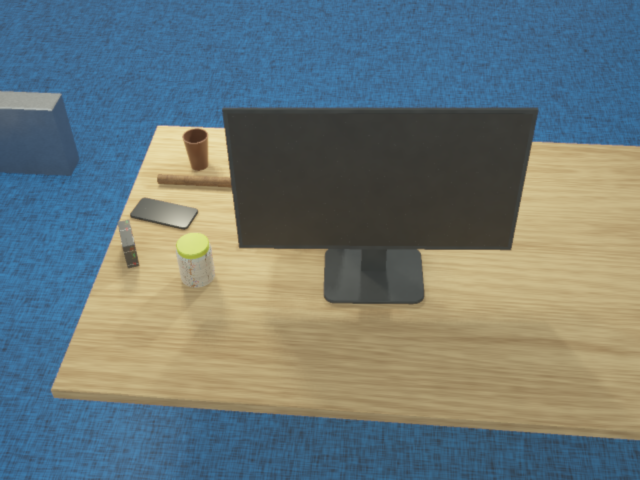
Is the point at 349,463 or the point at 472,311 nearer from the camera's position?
the point at 472,311

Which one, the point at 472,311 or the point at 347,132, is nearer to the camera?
the point at 347,132

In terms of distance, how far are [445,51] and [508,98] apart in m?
0.471

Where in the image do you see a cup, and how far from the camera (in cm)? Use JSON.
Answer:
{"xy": [197, 148], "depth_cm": 207.5}

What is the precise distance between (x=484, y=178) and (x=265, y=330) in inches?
21.63

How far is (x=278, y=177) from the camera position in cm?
165.6

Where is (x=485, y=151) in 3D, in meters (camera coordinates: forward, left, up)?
(1.596, -0.319, 0.171)

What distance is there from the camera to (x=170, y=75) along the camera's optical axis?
389.3cm

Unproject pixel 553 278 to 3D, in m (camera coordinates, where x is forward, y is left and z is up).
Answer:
(1.834, -0.517, -0.085)

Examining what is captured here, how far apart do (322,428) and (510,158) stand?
1185 millimetres

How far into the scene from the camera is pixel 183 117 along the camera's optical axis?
3645mm

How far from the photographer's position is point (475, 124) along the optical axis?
155.3 centimetres

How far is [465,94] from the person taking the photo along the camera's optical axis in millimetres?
3731

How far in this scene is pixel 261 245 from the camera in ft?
5.871

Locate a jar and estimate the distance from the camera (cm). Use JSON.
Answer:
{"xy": [195, 260], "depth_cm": 177.5}

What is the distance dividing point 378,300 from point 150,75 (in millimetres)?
2477

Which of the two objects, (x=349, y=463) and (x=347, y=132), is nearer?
(x=347, y=132)

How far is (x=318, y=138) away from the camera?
1586 millimetres

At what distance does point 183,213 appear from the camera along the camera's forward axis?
6.573ft
